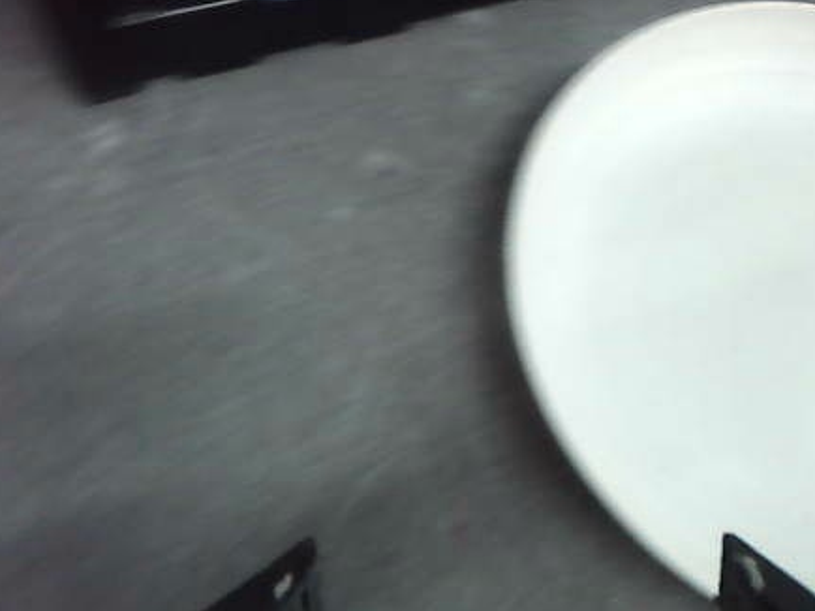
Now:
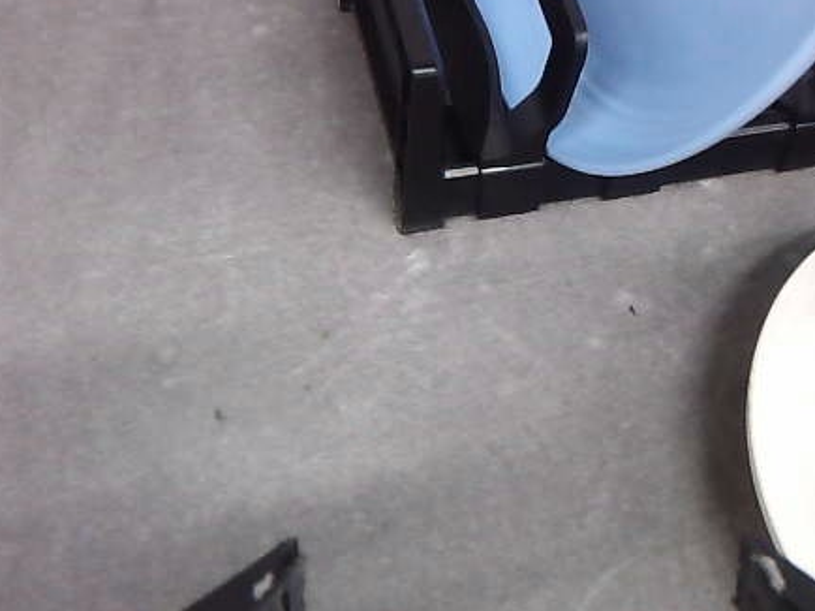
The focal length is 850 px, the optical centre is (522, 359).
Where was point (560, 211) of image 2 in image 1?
[286, 63]
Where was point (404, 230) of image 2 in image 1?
[90, 100]
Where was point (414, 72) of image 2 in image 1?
out of view
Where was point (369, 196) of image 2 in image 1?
[42, 63]
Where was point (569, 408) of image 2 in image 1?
[313, 293]
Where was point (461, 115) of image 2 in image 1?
out of view
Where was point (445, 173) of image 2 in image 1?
[115, 22]
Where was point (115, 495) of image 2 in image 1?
out of view
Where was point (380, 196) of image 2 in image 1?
[57, 62]
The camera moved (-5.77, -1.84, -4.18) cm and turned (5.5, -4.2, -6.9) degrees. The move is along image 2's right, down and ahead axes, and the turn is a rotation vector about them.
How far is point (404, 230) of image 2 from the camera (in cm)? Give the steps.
Match in image 1: (90, 100)
Lens distortion: small
Without the rotation = (90, 100) rotated by (-5.5, 4.2, 6.9) degrees = (203, 150)
Disparity in x = 203 − 404 = -201 px
Pixels from centre = 203 − 522 = -319 px
Depth = (focal length × move right − pixels from centre × move ahead) ÷ disparity = (850 × (-5.77) − (-319) × (-4.18)) ÷ (-201) = (-4904.5 − 1333.42) ÷ (-201) = -6237.92 ÷ (-201) = 31.0 cm
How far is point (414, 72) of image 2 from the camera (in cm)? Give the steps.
Match in image 1: out of view, so can't triangulate
Depth by eye ≈ 24.6 cm
